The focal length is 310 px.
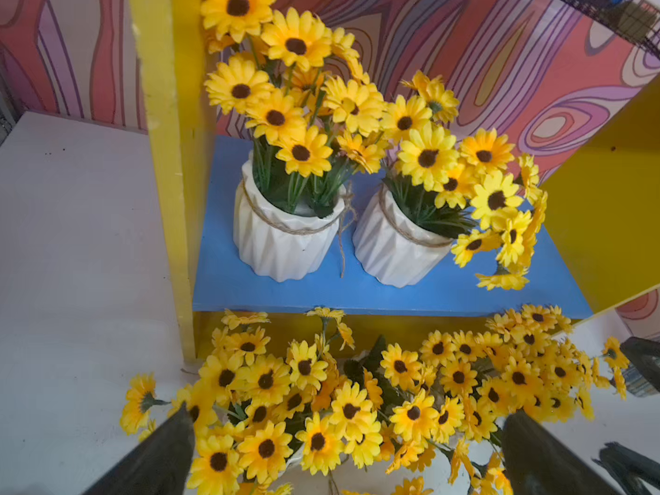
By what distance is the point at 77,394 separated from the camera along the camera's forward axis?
0.319 metres

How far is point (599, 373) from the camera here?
0.357 metres

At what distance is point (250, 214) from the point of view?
0.244 m

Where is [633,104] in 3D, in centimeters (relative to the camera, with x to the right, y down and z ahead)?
(38.4, -16.9, 38.0)

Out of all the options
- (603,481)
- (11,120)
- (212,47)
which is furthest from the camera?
(11,120)

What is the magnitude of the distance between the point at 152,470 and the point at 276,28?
0.610ft

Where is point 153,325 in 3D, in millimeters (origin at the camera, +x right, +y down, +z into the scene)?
(-202, 84, 372)

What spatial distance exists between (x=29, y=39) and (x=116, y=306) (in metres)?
0.365

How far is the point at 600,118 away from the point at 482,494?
74.4cm

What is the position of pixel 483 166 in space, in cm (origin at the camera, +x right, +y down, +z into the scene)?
(11.0, -5.4, 21.9)

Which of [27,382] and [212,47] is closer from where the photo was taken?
[212,47]

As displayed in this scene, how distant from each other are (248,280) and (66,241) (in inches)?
10.77

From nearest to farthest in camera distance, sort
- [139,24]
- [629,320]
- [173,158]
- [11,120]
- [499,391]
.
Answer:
[139,24]
[173,158]
[499,391]
[11,120]
[629,320]

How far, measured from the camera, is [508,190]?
0.720 ft

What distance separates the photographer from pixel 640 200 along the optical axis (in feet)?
1.195

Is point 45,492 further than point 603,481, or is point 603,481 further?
point 45,492

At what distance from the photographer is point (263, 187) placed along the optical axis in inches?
9.81

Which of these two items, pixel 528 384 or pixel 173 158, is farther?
pixel 528 384

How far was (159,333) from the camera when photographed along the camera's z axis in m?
0.369

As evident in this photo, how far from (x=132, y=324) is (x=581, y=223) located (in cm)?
59.3

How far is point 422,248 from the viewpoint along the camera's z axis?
10.89 inches

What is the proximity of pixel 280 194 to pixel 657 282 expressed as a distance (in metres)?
0.432

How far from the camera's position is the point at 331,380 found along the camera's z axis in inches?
10.54
